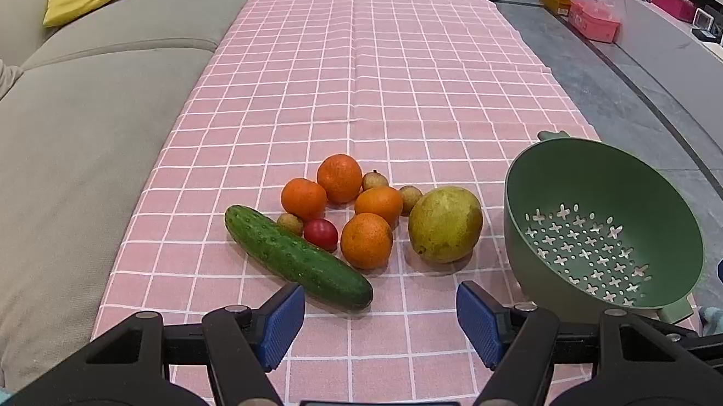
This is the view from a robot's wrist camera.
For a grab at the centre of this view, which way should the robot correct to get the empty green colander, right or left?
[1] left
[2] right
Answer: [2]
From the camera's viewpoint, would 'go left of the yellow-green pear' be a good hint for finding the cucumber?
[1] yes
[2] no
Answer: [1]
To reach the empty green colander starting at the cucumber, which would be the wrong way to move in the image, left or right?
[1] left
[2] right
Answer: [1]
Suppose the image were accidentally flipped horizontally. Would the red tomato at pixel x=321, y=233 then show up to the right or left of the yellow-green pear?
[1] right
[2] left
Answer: [1]
